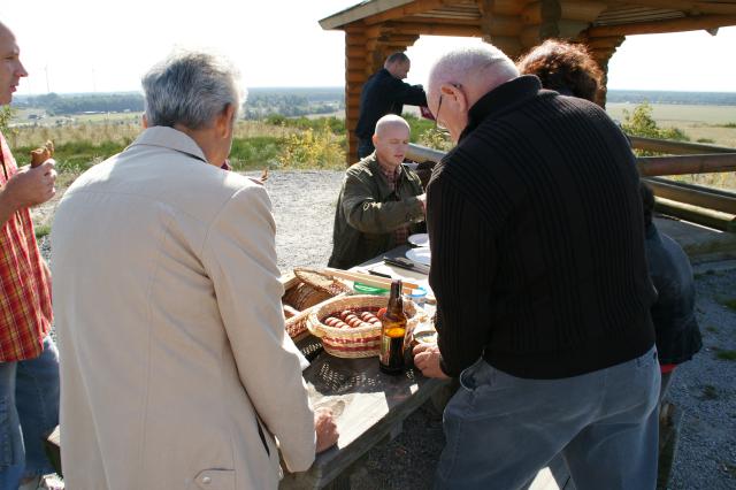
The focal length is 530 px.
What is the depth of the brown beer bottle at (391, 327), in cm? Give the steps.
Edges: (394, 279), (392, 374)
Real size ≈ 30.4 cm
Apparent size = √((394 - 392)² + (374 - 279)²) = 95 px
Depth = focal length · real size / apparent size = 530 · 30.4 / 95 = 169.6 cm
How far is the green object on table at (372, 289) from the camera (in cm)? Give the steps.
Edges: (353, 286), (387, 293)
Real size ≈ 14.6 cm
Apparent size = √((387 - 353)² + (293 - 286)²) = 35 px
Depth = focal length · real size / apparent size = 530 · 14.6 / 35 = 221.1 cm
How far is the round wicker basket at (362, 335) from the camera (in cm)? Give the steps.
Edges: (306, 322), (419, 322)
Real size ≈ 37.5 cm
Apparent size = 419 - 306 = 113 px
Depth = focal length · real size / apparent size = 530 · 37.5 / 113 = 175.9 cm
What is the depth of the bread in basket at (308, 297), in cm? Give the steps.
Edges: (343, 280), (289, 335)
Real size ≈ 32.6 cm
Apparent size = √((343 - 289)² + (335 - 280)²) = 77 px
Depth = focal length · real size / apparent size = 530 · 32.6 / 77 = 224.4 cm
